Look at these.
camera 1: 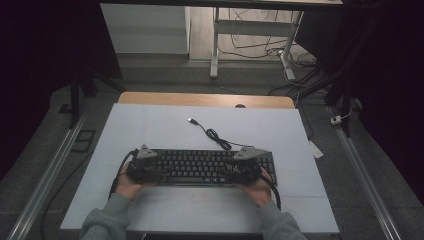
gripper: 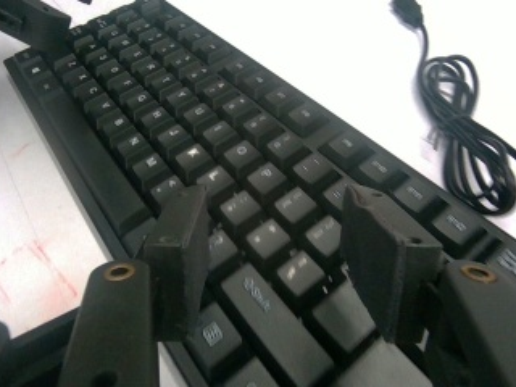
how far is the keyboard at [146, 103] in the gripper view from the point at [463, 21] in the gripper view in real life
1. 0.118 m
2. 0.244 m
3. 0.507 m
2
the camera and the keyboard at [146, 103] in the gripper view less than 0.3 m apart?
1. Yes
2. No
1
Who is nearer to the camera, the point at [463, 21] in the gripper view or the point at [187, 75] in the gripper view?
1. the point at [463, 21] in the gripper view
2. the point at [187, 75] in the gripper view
2
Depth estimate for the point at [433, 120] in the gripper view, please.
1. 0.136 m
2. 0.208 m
2
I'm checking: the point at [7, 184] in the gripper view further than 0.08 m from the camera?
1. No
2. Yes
2
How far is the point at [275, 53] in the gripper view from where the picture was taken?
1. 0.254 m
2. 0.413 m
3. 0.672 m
1
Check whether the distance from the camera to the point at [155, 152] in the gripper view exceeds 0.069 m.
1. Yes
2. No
1
